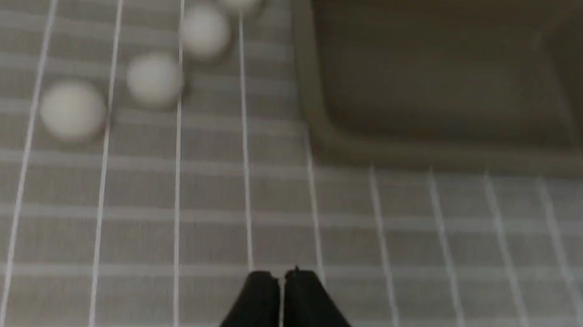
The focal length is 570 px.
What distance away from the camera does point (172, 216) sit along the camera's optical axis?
14.85 inches

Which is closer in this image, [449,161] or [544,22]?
[449,161]

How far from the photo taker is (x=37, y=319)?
0.322m

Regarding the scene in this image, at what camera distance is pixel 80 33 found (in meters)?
0.438

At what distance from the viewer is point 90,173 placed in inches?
14.80

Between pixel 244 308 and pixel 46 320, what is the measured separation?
271mm

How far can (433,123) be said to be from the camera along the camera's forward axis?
19.46 inches

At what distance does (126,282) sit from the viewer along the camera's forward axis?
0.346 m

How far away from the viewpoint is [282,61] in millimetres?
483

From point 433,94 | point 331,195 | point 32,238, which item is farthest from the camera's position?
point 433,94

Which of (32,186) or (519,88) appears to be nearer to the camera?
(32,186)

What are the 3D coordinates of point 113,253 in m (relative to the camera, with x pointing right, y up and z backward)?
(-0.112, -0.057, -0.353)

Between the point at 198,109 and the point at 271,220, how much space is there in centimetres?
10.5

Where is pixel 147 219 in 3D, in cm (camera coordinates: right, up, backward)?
(-9.5, -3.7, -37.1)

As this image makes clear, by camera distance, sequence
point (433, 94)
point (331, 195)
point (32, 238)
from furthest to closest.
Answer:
1. point (433, 94)
2. point (331, 195)
3. point (32, 238)

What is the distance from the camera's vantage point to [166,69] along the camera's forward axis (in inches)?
17.23

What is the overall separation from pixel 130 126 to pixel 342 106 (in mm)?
174

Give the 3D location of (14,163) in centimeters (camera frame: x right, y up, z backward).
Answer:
(-18.0, 0.0, -36.4)

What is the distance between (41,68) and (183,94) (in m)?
0.103

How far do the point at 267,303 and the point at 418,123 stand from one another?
1.350ft

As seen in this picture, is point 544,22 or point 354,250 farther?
point 544,22

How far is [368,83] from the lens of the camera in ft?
1.624

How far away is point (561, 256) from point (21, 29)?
1.491 ft
